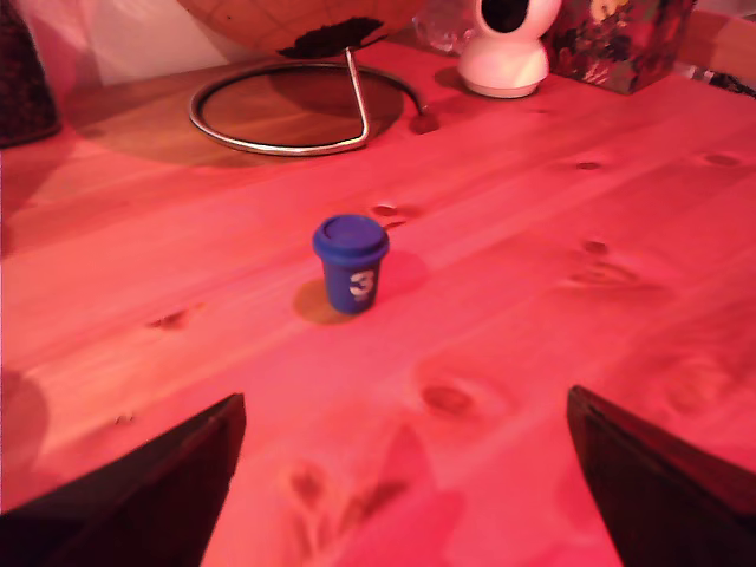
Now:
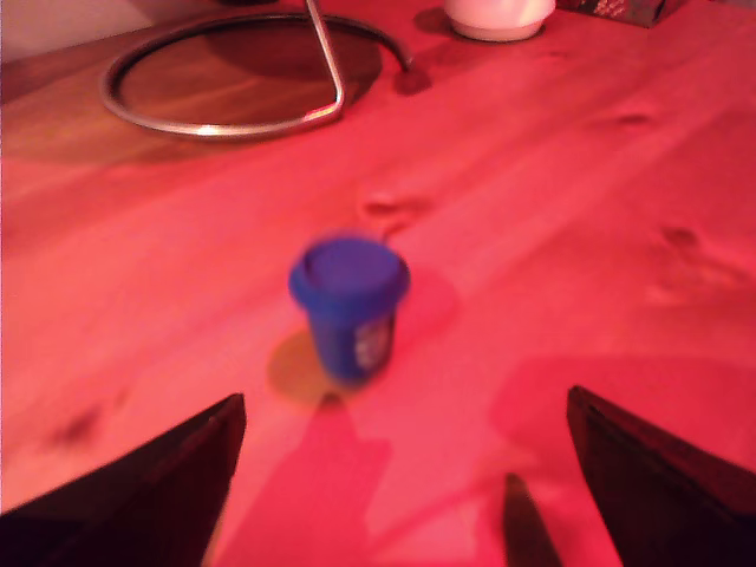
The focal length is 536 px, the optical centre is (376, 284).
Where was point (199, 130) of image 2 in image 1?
[259, 145]
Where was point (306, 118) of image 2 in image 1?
[339, 144]
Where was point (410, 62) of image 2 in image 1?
[425, 108]
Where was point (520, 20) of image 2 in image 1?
[516, 83]
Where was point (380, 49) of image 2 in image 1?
[404, 96]
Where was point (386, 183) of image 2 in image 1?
[391, 194]
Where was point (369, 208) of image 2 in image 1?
[376, 209]
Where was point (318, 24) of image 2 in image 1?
[355, 76]
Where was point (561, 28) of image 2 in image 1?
[553, 91]
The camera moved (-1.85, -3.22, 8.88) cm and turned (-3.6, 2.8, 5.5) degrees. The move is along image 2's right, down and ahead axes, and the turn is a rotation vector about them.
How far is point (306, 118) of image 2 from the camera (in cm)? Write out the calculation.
Same point in image 1: (339, 144)
Lens distortion: small
Without the rotation = (339, 144) rotated by (3.6, -2.8, -5.5) degrees = (296, 112)
Parallax in x = 296 - 306 = -10 px
Pixels from centre = 296 - 376 = -80 px
Depth = (focal length · move right - pixels from centre · move ahead) / parallax = (536 · (-1.85) - (-80) · 8.88) / (-10) = (-991.6 - (-710.4)) / (-10) = -281.2 / (-10) = 28.1 cm
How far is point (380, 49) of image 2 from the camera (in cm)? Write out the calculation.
Same point in image 1: (404, 96)
Lens distortion: small
Without the rotation = (404, 96) rotated by (3.6, -2.8, -5.5) degrees = (358, 57)
Parallax in x = 358 - 380 = -22 px
Pixels from centre = 358 - 376 = -18 px
Depth = (focal length · move right - pixels from centre · move ahead) / parallax = (536 · (-1.85) - (-18) · 8.88) / (-22) = (-991.6 - (-159.84)) / (-22) = -831.76 / (-22) = 37.8 cm
